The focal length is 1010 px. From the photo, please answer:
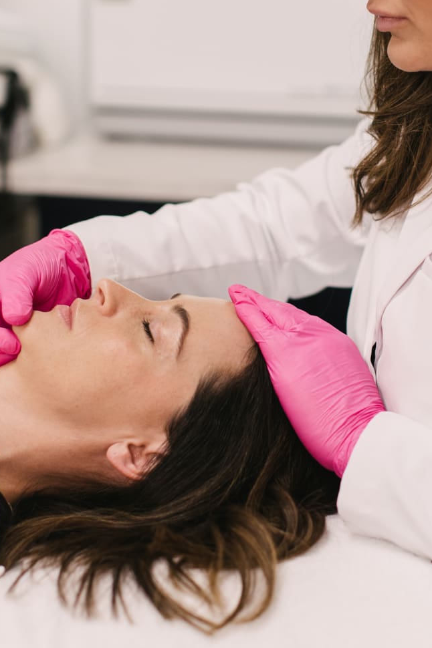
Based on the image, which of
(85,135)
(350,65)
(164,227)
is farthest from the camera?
(85,135)

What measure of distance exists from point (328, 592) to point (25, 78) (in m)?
1.69

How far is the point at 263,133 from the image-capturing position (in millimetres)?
2190

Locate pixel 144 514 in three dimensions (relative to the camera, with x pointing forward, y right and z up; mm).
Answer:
(1140, -77, -207)

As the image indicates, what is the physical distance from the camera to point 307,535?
1.09 meters

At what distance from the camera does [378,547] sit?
1.05 meters

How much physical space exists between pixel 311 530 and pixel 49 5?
6.41 ft

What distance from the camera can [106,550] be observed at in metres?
1.06

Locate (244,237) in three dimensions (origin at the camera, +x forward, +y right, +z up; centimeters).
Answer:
(147, 4, 13)

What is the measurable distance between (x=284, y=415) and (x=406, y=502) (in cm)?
25

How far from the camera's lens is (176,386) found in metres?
1.18

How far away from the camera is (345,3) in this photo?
6.63 feet

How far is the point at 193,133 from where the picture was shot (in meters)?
2.24

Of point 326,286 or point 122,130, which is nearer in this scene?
point 326,286

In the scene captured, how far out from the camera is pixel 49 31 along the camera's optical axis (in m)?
2.66

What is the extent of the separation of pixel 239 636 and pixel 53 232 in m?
0.66

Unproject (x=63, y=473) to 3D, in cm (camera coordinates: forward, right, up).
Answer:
(120, -17, -17)

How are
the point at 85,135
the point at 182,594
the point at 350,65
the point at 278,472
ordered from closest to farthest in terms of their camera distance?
the point at 182,594, the point at 278,472, the point at 350,65, the point at 85,135

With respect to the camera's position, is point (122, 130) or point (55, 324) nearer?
point (55, 324)

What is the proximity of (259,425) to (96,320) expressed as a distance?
0.23 m

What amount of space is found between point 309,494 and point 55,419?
307 millimetres

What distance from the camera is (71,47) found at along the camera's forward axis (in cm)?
266
